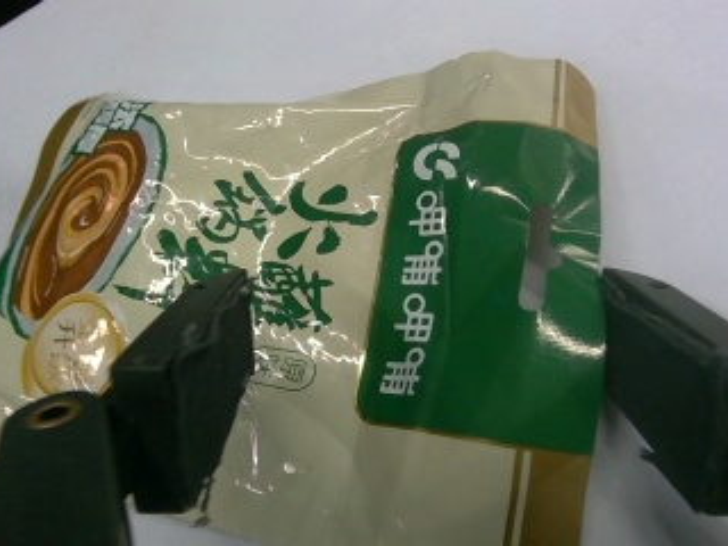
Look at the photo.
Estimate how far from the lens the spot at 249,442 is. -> 10.7 centimeters
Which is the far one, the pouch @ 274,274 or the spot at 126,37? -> The spot at 126,37
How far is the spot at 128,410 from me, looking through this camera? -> 6.7 centimeters
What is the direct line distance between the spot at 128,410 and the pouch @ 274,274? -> 5.9 centimeters
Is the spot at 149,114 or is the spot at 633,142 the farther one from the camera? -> The spot at 149,114
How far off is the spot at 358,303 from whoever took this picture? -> 11.3 centimeters
